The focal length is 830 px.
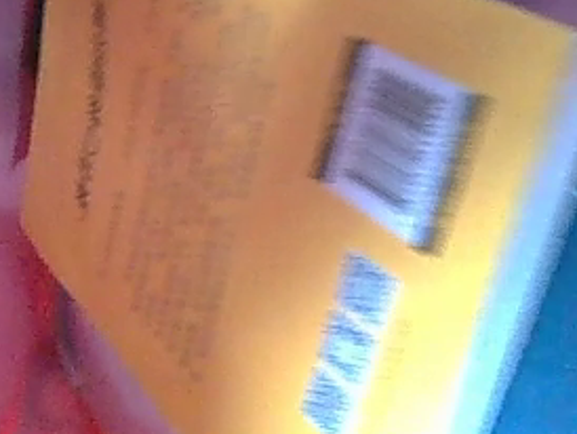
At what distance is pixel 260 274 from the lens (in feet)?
0.605

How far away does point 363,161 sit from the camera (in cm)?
15.6

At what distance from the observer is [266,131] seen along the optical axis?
0.584 feet

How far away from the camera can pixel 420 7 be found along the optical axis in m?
0.141

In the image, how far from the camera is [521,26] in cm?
12.6
